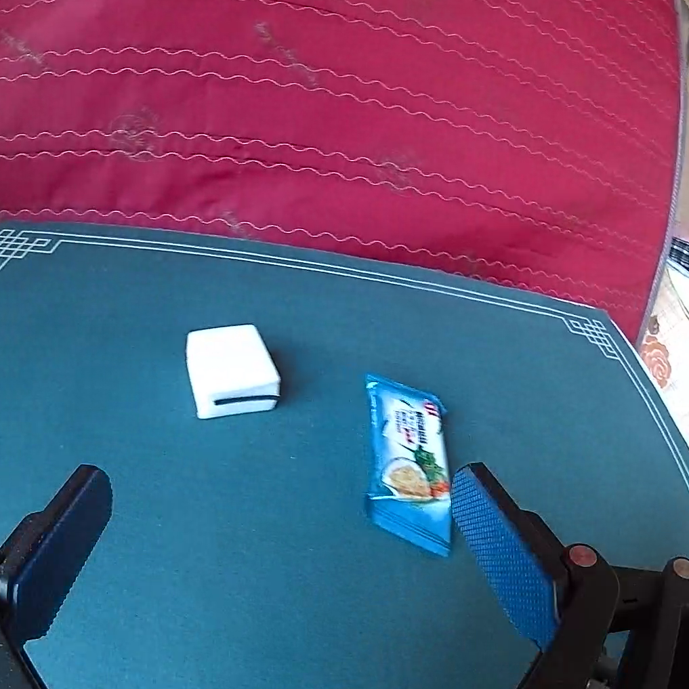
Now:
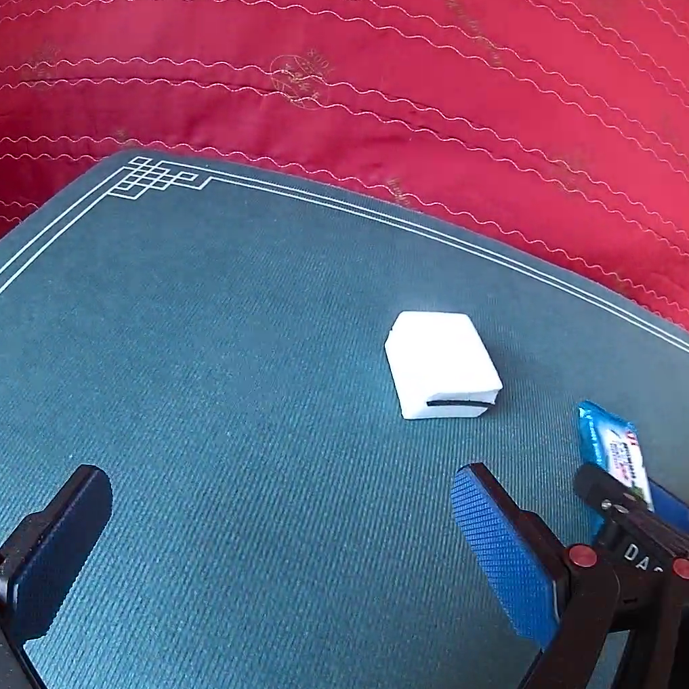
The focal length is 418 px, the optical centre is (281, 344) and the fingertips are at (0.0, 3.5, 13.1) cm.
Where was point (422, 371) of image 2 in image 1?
[209, 377]
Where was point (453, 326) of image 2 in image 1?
[238, 335]
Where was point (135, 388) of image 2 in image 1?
out of view
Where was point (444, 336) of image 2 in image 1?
[229, 344]
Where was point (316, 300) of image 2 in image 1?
[138, 333]
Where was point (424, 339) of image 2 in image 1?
[212, 349]
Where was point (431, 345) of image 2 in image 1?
[218, 354]
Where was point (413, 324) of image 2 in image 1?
[202, 339]
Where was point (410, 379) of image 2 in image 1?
[199, 385]
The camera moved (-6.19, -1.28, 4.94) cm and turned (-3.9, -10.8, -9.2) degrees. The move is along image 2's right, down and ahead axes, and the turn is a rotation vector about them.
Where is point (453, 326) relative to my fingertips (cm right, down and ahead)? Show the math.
In image 1: (238, 335)
Lens distortion: too large to triangulate
Depth ≈ 19.7 cm
Right of the camera ≈ 8.7 cm
Down from the camera ≈ -0.9 cm
From the fingertips = (right, down, depth) − fingertips = (8.7, -0.9, 19.7) − (0.0, 3.5, 13.1) = (8.7, -4.4, 6.6) cm
Between the fingers? no
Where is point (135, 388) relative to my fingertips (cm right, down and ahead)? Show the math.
In image 1: out of view, so can't triangulate
Depth ≈ 17.8 cm
Right of the camera ≈ -6.5 cm
Down from the camera ≈ 2.0 cm
From the fingertips = (right, down, depth) − fingertips = (-6.5, 2.0, 17.8) − (0.0, 3.5, 13.1) = (-6.5, -1.5, 4.7) cm
Between the fingers? no
